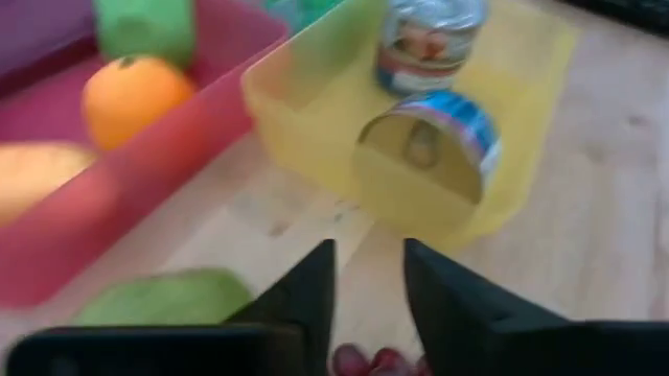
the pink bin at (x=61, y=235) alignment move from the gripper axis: 159 millimetres to the left, 28 millimetres down
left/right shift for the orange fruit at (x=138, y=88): 130 millimetres to the left
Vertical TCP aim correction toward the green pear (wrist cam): down
